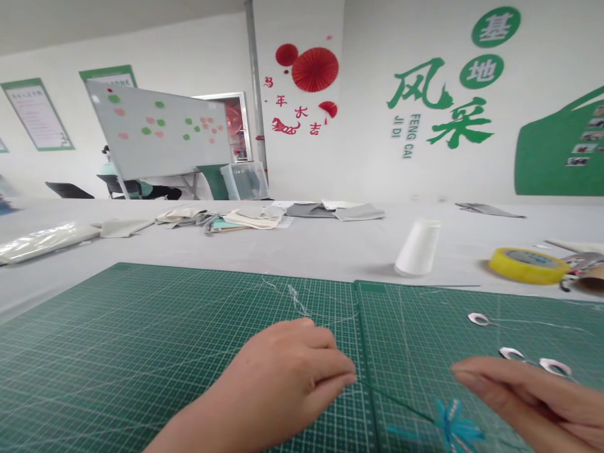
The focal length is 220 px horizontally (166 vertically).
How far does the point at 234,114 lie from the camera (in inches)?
116.21

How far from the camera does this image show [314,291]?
0.454 metres

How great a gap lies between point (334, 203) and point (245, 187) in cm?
196.1

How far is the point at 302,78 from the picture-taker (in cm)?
214.2

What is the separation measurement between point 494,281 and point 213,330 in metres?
0.585

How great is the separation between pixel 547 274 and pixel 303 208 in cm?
75.8

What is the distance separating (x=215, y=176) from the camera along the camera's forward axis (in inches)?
98.76

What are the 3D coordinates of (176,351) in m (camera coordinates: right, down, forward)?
(-0.189, 0.245, 0.323)

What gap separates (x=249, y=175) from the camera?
106.48 inches

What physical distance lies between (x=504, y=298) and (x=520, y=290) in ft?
0.214

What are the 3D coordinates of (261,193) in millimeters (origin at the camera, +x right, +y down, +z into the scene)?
(-545, -581, 2857)

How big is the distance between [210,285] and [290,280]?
0.178m

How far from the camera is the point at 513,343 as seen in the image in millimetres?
359

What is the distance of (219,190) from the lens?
8.559ft

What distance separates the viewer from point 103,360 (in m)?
0.309

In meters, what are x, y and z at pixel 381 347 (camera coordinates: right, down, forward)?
(0.113, 0.230, 0.339)

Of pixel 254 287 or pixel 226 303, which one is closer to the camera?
pixel 226 303

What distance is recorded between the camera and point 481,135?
272.3 centimetres

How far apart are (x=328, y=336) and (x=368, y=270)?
36.6 cm
